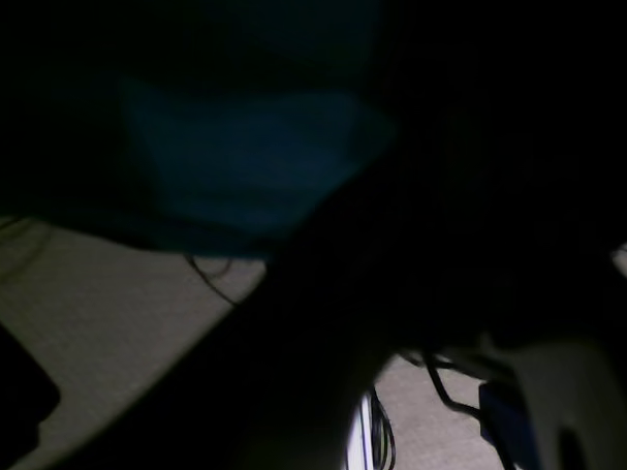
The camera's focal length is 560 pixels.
Let me know the depth of the spot at pixel 350,6. Use cm. Use a full sentence. -> Measured from the camera, the spot at pixel 350,6 is 19.5 cm away.
What's the camera depth reading for the spot at pixel 198,18, in cm? Use a full sentence. -> The distance from the camera to the spot at pixel 198,18 is 18.7 cm.
Is the spot at pixel 210,137 farther from the camera than the spot at pixel 439,440, or is it the other way around? Use a full sentence. -> For the spot at pixel 210,137 versus the spot at pixel 439,440, the deeper object is the spot at pixel 439,440.
Tell me the distance from the viewpoint to the spot at pixel 128,141. Use cm. Use a full sentence. -> In camera coordinates, the spot at pixel 128,141 has a depth of 18.6 cm.
Checking: how far is the spot at pixel 257,53 from my camera right now, in cm? Use a full sentence. -> Along the camera's viewing axis, the spot at pixel 257,53 is 19.1 cm out.
Let me know whether the spot at pixel 366,11 is farther from the camera than 40 cm. -> no
